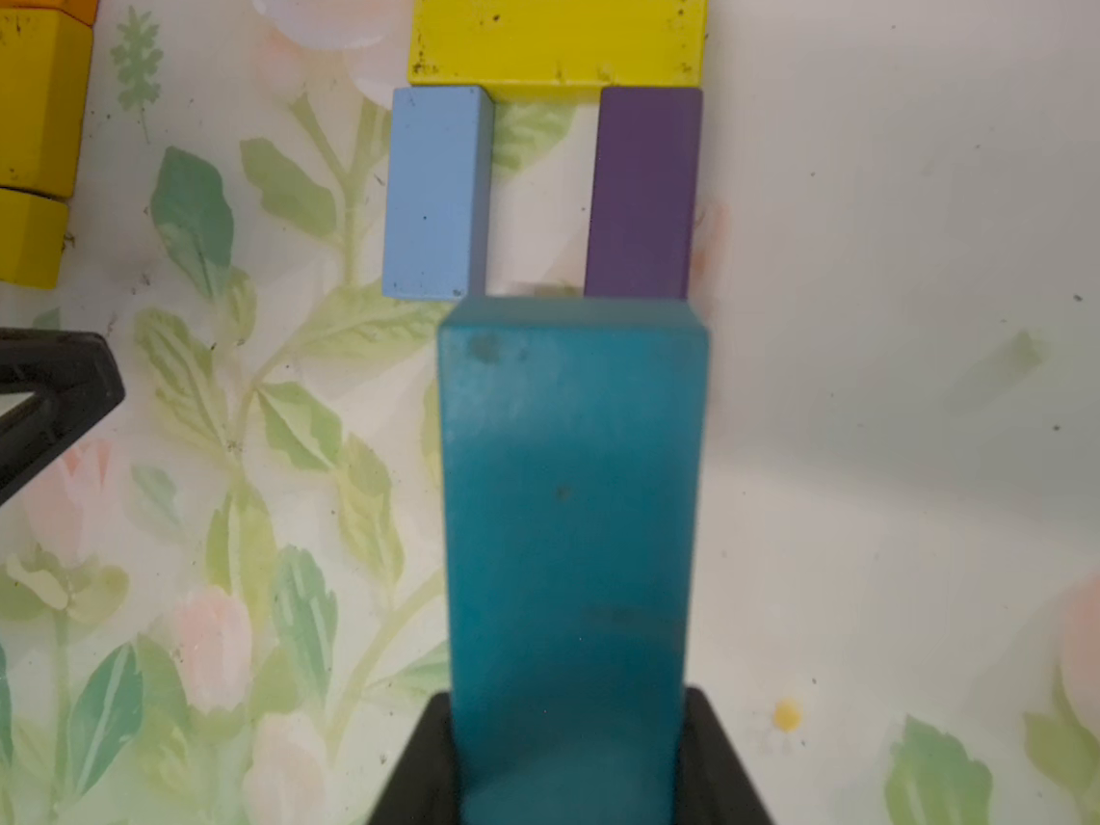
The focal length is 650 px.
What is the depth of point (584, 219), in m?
0.201
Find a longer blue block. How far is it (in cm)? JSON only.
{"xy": [570, 380], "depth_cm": 6.8}
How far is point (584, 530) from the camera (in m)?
0.072
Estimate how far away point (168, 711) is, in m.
0.224
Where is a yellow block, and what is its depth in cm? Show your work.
Position in the image: (570, 39)
Edge pixels: (411, 43), (704, 36)
Apparent span = √((704 - 411)² + (43 - 36)²) = 293 px
Actual span ≈ 8.7 cm
Depth = focal length · actual span / apparent span = 650 · 8.7 / 293 = 19.3 cm
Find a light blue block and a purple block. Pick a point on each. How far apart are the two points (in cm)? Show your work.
Light blue block: pixel (435, 255), depth ≈ 19.4 cm
Purple block: pixel (641, 167), depth ≈ 18.3 cm
Offset across the image ≈ 6.4 cm
Depth offset = 19.4 - 18.3 = 1.1 cm
Total distance = √(offset across the image² + depth offset²) = √(6.4² + 1.1²) = 6.5 cm
